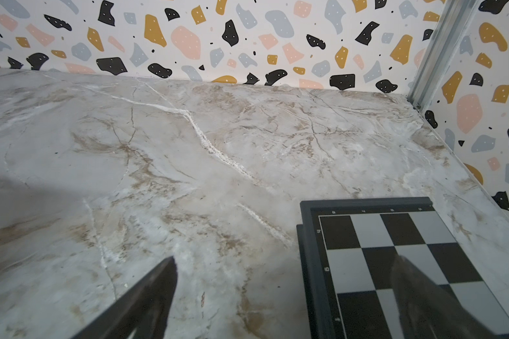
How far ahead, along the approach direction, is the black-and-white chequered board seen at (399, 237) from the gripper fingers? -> 6.4 centimeters
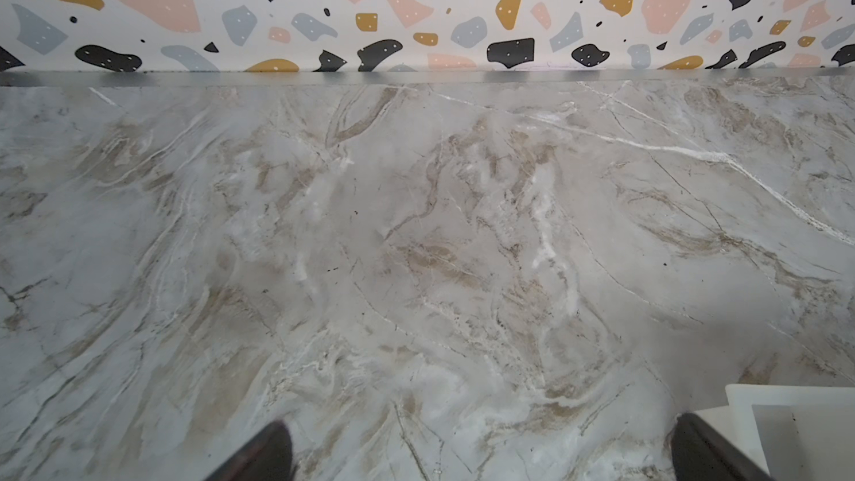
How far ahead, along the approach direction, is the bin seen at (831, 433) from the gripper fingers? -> 11.2 centimeters
